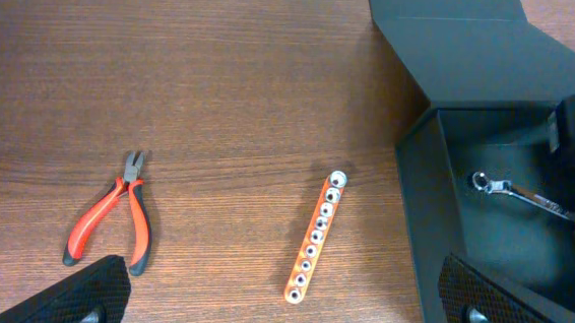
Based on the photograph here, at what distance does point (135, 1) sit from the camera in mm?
375

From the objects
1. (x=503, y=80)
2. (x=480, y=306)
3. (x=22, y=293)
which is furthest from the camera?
(x=503, y=80)

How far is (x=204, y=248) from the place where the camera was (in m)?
0.29

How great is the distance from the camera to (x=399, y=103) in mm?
358

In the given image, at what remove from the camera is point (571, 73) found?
31.4 centimetres

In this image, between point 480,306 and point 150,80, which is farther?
point 150,80

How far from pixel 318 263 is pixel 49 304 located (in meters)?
0.25

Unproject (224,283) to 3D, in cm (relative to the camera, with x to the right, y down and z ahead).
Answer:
(-5.4, 10.4, 28.2)

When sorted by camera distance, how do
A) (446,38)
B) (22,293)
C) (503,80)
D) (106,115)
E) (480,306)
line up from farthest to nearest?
(446,38) → (106,115) → (503,80) → (22,293) → (480,306)

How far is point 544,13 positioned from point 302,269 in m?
0.45

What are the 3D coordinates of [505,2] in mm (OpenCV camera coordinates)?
(285, -208, 424)

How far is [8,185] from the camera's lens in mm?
294

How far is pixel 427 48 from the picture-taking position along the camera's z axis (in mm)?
341

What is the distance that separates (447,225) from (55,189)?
1.105 feet

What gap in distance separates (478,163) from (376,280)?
165mm

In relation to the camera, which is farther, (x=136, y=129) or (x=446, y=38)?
(x=446, y=38)

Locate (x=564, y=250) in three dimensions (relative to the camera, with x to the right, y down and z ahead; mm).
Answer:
(267, 86, 317)

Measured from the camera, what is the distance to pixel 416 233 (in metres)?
0.30

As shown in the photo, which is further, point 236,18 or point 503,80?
point 236,18

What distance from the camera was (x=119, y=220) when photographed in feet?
0.96

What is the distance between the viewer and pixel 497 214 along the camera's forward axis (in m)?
0.32

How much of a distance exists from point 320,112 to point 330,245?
0.444 ft

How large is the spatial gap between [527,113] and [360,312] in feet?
0.74
